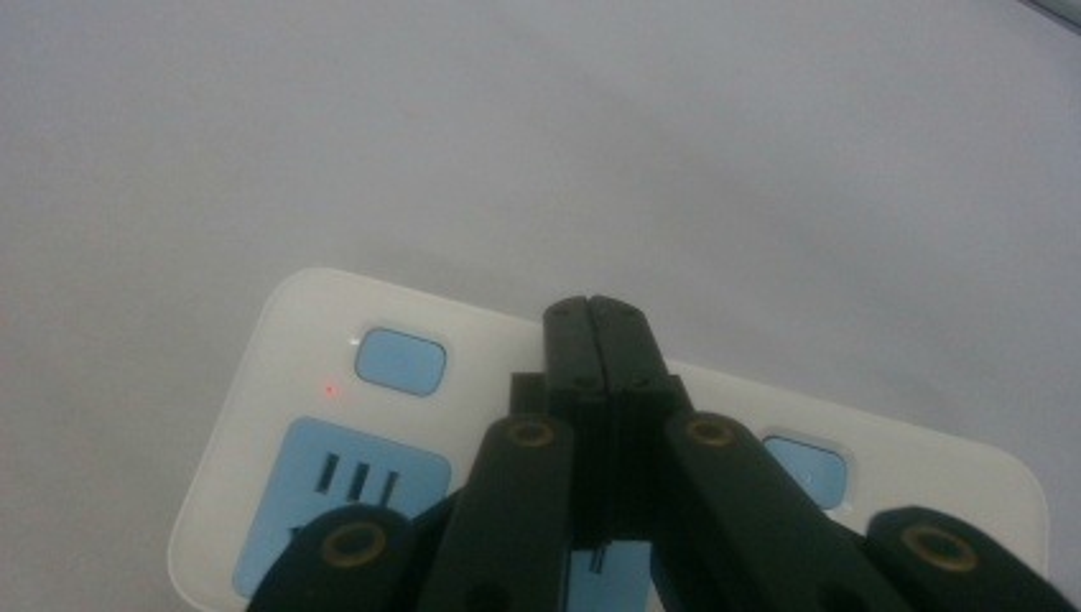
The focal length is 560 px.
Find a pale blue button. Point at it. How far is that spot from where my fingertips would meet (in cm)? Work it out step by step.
Where the fingertips would meet: pixel (583, 348), depth ≈ 11.2 cm
Pale blue button: pixel (399, 358), depth ≈ 11.3 cm
Ahead = object depth − fingertip depth = 11.3 − 11.2 = 0.1 cm
Right of the fingertips ≈ -3.8 cm
Down from the fingertips ≈ 0.2 cm
Straight-line distance = √(ahead² + right² + down²) = √(0.1² + (-3.8)² + 0.2²) = 3.8 cm
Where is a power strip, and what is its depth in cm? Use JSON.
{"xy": [370, 393], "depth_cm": 11.1}
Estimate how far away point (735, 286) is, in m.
0.149
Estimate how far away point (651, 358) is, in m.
0.087
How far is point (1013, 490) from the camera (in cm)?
11.0
